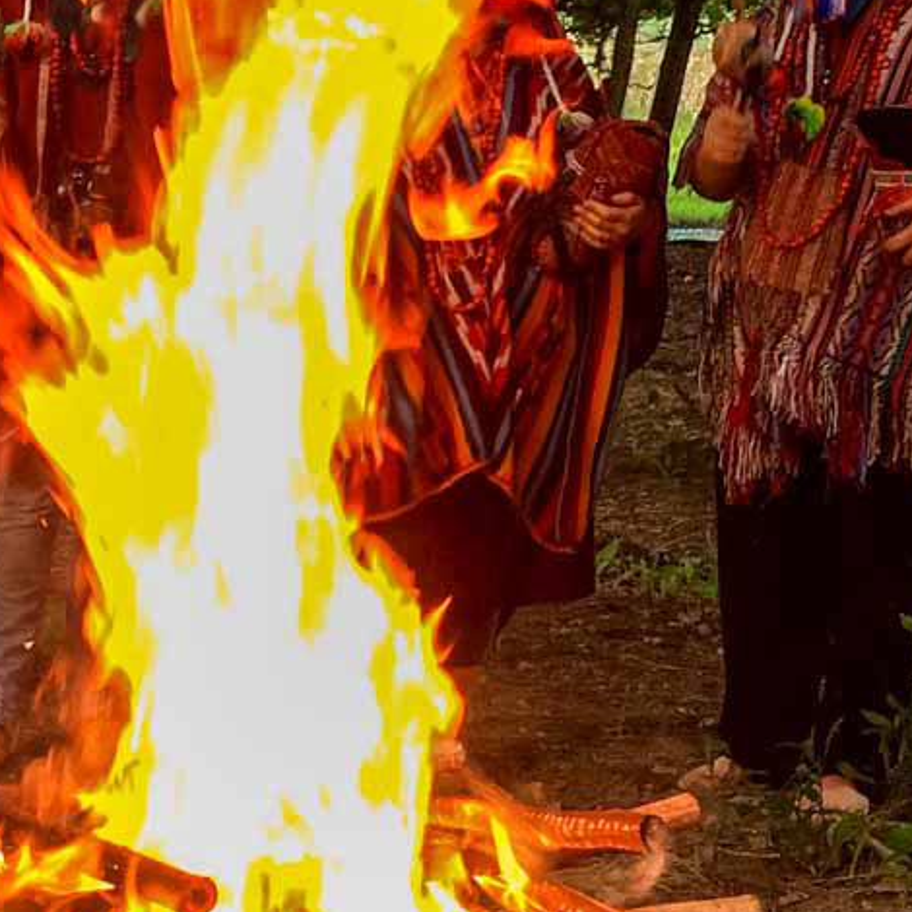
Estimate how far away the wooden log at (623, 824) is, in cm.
375.0
